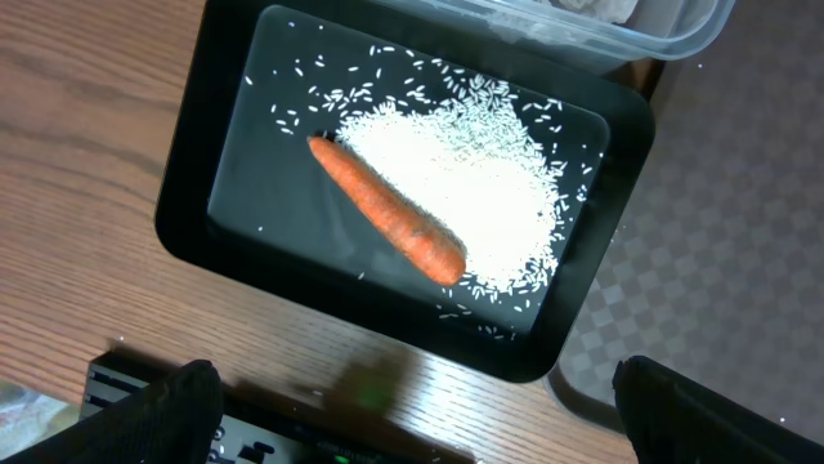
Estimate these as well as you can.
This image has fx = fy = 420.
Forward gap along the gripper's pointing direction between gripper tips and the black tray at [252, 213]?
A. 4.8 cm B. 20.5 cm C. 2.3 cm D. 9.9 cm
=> B
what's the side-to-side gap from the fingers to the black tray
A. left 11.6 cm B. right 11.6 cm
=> A
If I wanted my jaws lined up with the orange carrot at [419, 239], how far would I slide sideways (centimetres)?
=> right 0.3 cm
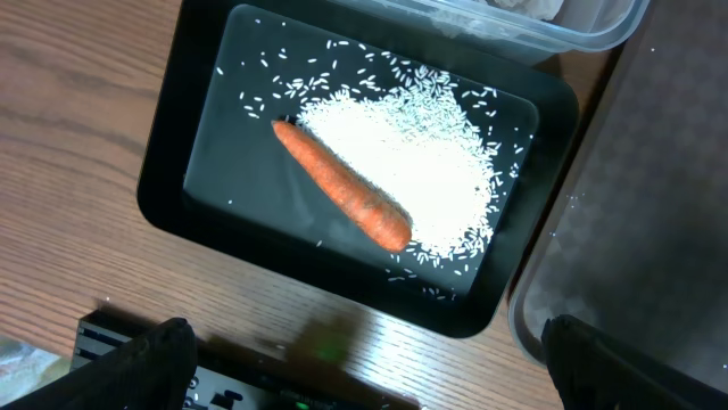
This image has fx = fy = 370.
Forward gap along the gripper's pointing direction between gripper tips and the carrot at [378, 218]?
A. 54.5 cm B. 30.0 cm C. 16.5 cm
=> C
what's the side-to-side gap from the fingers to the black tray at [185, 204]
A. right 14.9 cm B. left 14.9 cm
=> B
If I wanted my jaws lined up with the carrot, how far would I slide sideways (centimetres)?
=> right 0.9 cm
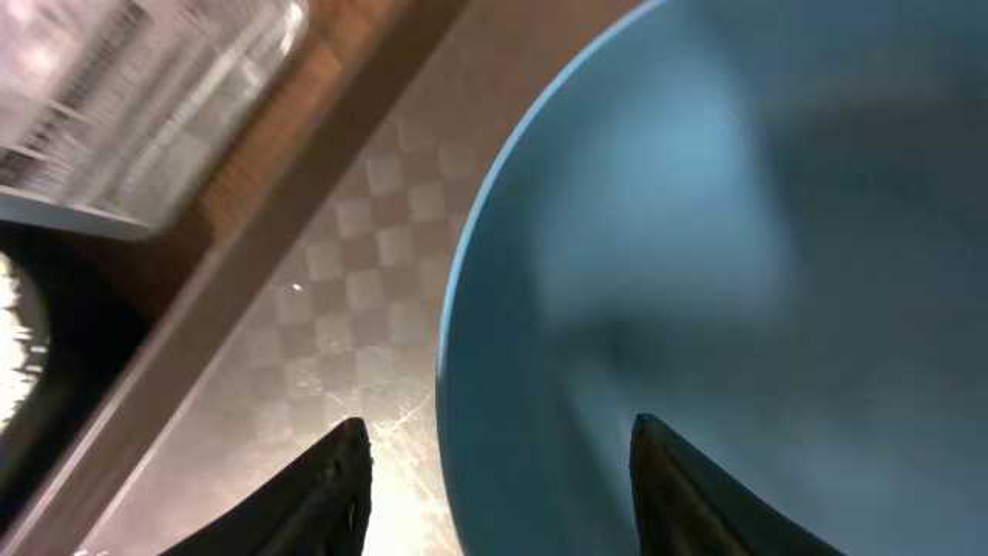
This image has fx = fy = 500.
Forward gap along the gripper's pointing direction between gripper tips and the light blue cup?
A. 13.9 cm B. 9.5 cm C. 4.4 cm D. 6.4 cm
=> D
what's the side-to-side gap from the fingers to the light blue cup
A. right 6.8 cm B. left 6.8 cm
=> A
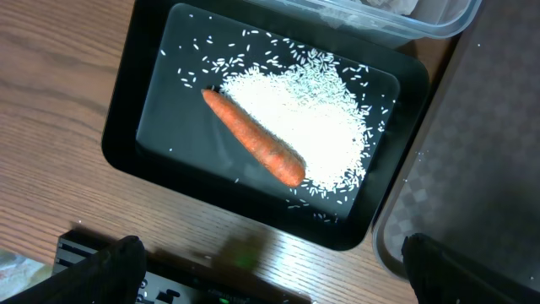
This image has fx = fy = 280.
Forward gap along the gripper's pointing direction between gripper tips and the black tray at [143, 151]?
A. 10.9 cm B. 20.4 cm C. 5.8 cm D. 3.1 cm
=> B
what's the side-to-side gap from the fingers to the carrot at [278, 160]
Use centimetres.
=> right 0.7 cm
